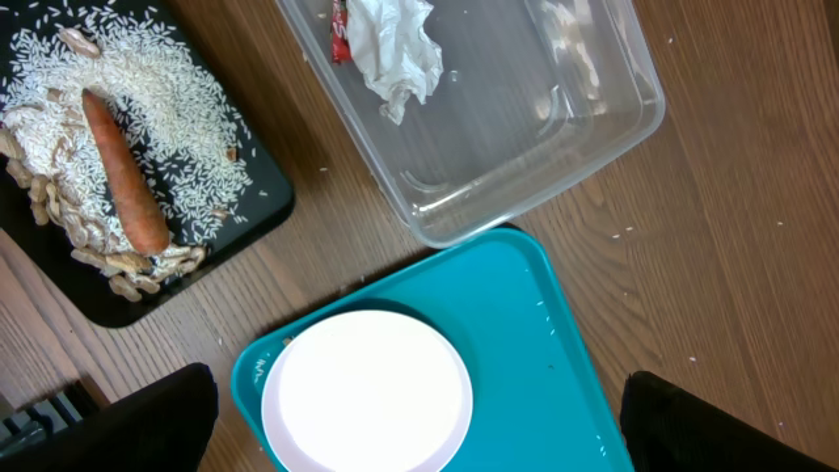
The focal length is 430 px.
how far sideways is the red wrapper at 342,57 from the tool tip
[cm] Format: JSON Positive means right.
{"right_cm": -6.0}

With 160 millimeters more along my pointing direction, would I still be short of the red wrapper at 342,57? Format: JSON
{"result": true}

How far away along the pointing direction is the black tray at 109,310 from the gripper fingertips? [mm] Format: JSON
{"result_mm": 205}

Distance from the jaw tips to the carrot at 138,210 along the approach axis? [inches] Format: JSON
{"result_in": 8.5}

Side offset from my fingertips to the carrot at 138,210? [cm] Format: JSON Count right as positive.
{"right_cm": -20.9}

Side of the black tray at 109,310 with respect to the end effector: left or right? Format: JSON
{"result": "left"}

